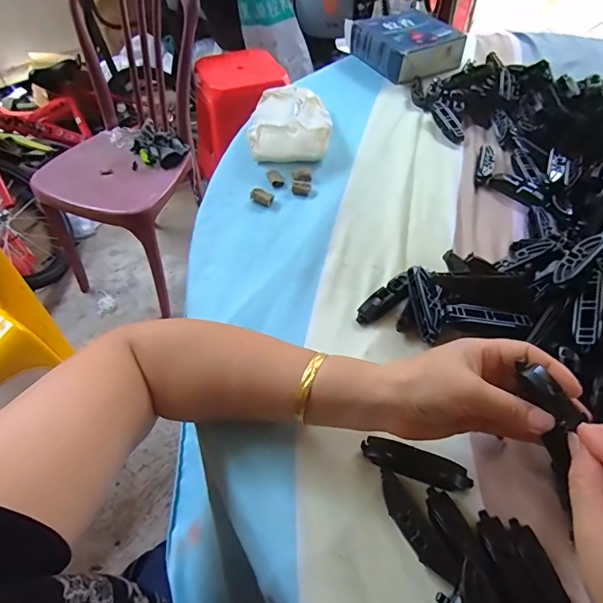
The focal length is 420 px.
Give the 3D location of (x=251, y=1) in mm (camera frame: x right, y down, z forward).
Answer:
(-241, -1441, 2006)

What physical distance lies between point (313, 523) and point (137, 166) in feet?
4.124

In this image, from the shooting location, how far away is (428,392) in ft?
0.857

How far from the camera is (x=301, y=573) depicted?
273mm

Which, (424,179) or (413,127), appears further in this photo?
(413,127)

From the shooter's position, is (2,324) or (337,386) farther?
(2,324)

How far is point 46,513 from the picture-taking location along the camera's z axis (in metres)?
0.224

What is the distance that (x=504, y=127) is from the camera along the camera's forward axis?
0.595 metres

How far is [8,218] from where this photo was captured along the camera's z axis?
57.94 inches

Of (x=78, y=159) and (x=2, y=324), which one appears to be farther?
(x=78, y=159)

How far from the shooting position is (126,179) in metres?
1.269

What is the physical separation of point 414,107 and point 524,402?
0.535 metres

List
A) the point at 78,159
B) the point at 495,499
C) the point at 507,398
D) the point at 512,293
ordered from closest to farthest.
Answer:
the point at 507,398, the point at 495,499, the point at 512,293, the point at 78,159

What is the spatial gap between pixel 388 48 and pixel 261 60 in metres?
1.033

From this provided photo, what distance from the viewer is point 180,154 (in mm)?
1234

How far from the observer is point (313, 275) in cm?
43.6

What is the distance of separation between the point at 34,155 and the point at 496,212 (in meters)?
2.271

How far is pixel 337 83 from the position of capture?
700 mm

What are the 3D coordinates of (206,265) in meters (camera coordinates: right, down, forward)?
(-0.101, -0.039, 0.446)

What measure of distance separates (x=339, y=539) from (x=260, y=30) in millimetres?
2287

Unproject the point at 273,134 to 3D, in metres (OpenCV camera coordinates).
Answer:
(-0.035, -0.210, 0.524)

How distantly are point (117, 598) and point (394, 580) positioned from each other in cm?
16.9

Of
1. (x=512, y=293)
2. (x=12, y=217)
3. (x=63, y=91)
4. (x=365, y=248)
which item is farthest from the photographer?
(x=63, y=91)
